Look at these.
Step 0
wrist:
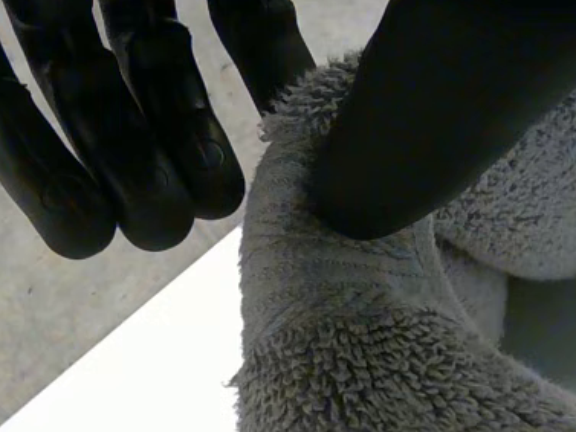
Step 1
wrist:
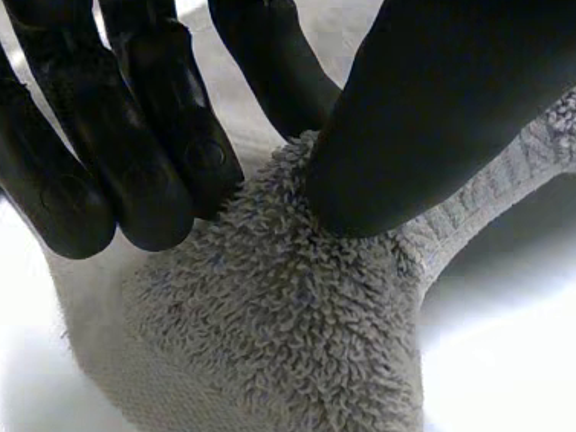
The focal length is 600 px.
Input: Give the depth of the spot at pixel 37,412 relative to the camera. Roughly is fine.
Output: 18 cm.
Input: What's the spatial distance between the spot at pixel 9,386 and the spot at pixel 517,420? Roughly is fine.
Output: 15 cm.
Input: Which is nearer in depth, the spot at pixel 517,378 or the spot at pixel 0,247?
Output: The spot at pixel 517,378.
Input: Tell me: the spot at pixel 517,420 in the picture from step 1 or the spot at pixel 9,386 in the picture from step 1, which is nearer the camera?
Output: The spot at pixel 517,420 in the picture from step 1.
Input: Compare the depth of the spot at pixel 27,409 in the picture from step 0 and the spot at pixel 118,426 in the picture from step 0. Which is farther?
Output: The spot at pixel 27,409 in the picture from step 0.
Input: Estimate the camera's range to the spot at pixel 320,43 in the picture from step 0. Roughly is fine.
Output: 81 cm.
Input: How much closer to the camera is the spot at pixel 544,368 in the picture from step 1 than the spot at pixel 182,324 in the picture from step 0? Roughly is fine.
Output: 46 cm.
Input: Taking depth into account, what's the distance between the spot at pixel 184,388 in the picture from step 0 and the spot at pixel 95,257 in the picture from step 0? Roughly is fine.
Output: 26 cm.
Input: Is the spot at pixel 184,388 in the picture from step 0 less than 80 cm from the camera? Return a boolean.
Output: True
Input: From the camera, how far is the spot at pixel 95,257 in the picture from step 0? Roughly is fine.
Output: 70 cm.
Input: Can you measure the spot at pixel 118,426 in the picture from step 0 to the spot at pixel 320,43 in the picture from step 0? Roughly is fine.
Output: 54 cm.
